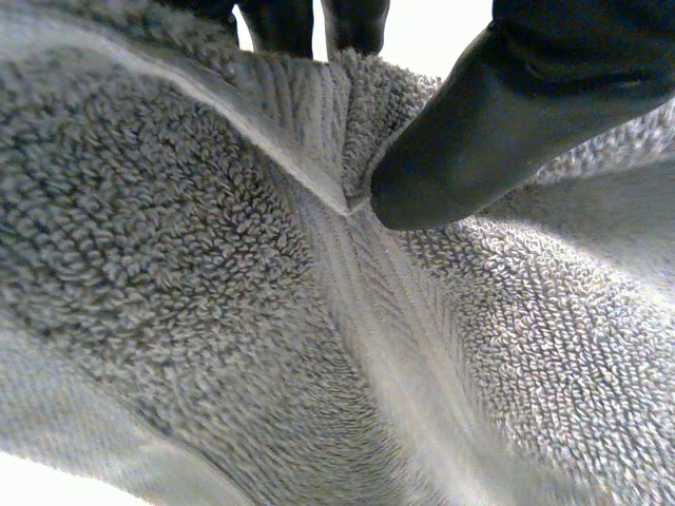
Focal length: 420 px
[request] How much is the distance from the surface at <441, 53> to the surface at <412, 24>? Report lengths in m. Digits only.
[reply] 0.08
[request] From where this photo was taken, how far away is the surface at <441, 53>? Report lengths in m. Digits only.
[reply] 0.74
[request] Depth estimate for the surface at <427, 50>, please. Report lengths in m. Digits only.
[reply] 0.73
[request] The surface at <412, 24> is how far from the camera? Report lengths in m. Digits only.
[reply] 0.70
